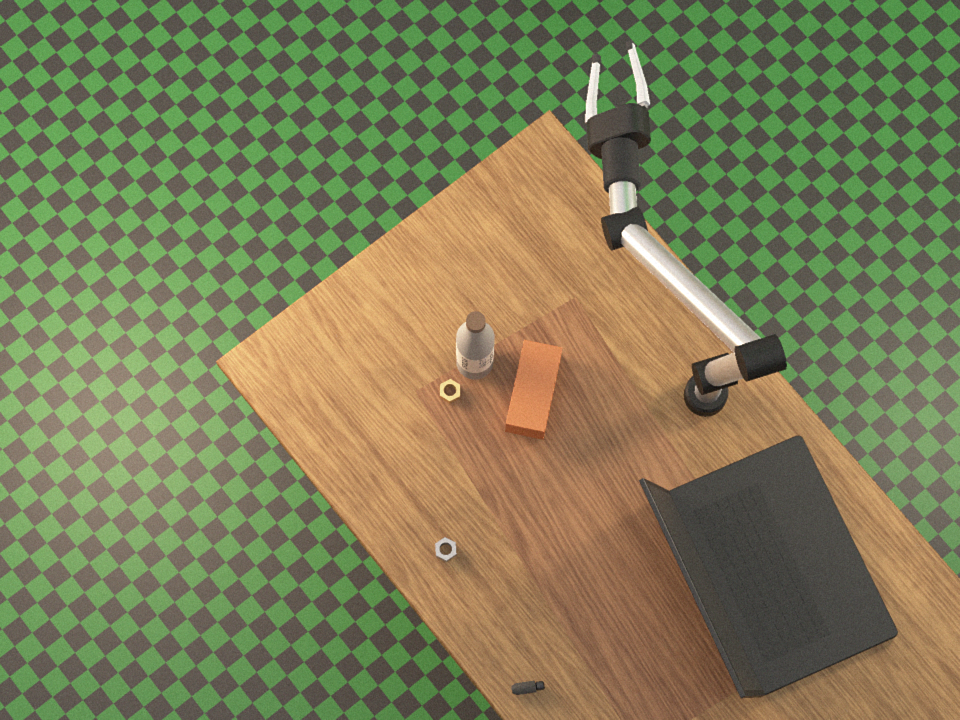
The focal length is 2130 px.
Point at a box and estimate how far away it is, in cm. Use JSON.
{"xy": [533, 389], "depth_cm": 338.1}
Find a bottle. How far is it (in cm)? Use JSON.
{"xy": [475, 347], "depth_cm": 328.7}
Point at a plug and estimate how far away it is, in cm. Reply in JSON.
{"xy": [527, 687], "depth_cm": 328.8}
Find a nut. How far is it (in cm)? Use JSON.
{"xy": [446, 385], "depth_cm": 342.3}
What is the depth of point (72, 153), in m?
4.27
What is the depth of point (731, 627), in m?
3.30
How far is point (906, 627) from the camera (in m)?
3.34
